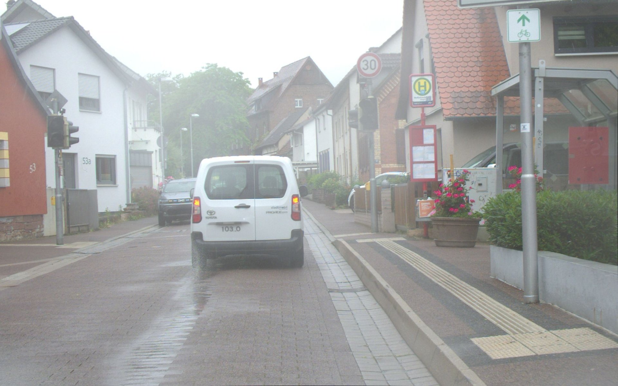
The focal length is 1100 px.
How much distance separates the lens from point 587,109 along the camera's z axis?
16985mm

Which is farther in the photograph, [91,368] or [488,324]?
[488,324]

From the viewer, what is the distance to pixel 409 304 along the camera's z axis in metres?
11.1

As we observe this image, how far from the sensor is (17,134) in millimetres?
28432

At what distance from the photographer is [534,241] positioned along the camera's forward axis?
423 inches

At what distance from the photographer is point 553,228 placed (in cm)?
1080

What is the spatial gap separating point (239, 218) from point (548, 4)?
303 inches

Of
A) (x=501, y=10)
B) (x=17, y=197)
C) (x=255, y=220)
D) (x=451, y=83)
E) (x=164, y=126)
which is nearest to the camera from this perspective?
(x=501, y=10)

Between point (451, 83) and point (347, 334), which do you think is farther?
point (451, 83)

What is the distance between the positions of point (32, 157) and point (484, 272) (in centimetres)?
1827

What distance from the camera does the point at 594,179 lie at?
14313 mm

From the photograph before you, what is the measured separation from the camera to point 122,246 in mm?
25238

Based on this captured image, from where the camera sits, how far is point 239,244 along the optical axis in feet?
54.4

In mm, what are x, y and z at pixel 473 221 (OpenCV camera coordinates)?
(2686, 514, 17793)

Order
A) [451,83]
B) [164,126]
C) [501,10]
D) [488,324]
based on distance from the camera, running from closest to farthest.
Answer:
[488,324] < [501,10] < [451,83] < [164,126]

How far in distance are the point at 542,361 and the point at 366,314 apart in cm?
458

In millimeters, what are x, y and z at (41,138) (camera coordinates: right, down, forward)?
(-7094, -1344, 29486)

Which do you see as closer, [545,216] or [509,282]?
[545,216]

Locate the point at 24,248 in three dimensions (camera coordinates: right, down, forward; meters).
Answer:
(-6.19, 1.29, 24.20)

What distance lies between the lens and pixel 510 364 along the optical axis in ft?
24.2

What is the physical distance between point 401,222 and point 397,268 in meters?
10.4

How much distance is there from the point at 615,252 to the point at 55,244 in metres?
17.5

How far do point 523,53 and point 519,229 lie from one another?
15.3 m
